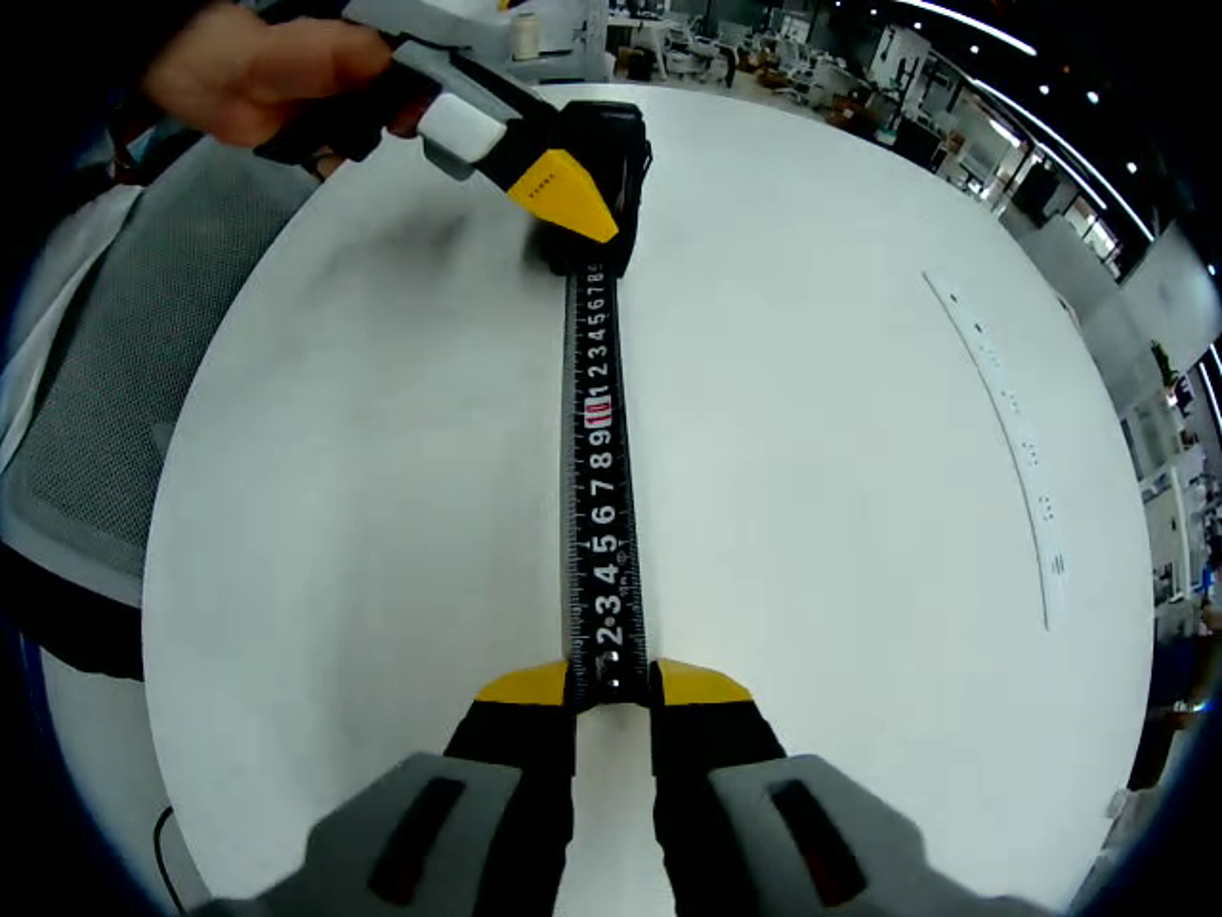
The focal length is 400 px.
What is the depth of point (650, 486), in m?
0.16
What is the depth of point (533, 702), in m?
0.08
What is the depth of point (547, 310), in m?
0.19
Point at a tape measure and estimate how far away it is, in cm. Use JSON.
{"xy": [608, 660], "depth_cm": 11.1}
